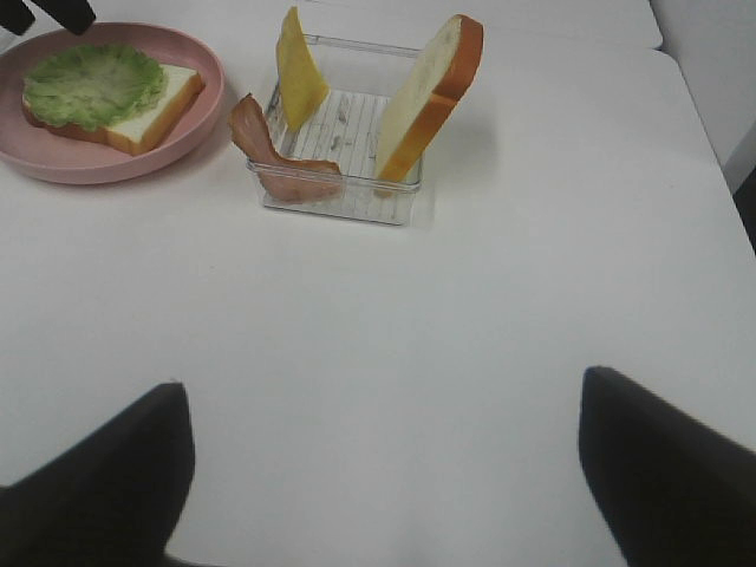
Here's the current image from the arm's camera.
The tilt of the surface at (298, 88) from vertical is 12 degrees.
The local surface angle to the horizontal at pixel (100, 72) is 2 degrees.
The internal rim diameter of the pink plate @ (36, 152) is 19.1 cm.
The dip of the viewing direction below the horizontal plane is 53 degrees.
